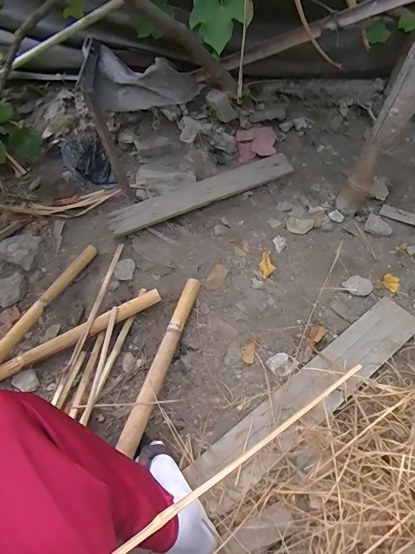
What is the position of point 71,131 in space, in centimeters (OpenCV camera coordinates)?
(-48.0, -51.6, 124.5)

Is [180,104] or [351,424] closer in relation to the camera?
[351,424]

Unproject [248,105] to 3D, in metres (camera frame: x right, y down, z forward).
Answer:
(0.138, -0.582, 1.194)

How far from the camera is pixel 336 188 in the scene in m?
1.086

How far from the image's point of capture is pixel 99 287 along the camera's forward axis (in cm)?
99.0

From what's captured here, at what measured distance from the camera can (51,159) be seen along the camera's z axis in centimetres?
124.2

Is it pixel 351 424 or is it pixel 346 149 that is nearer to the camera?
pixel 351 424

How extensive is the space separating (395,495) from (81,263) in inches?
35.06

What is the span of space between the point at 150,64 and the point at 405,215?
932 mm

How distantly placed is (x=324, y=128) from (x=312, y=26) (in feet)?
1.153

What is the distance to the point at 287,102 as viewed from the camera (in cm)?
122.1

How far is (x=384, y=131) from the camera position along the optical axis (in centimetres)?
81.0

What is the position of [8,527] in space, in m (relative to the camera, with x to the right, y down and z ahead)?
(-0.244, 0.306, 0.431)

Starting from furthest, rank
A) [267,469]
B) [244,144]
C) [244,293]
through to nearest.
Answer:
[244,144]
[244,293]
[267,469]

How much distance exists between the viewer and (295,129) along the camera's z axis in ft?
3.909

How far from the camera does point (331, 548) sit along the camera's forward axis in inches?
23.05

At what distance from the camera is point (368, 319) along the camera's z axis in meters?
0.869

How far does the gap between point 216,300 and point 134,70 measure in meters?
0.839

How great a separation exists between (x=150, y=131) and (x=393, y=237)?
2.757ft

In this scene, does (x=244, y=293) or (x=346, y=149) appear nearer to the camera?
(x=244, y=293)

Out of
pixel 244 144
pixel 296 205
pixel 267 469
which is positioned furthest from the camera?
pixel 244 144

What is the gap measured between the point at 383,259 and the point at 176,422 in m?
0.683

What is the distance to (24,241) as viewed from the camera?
105.1 centimetres
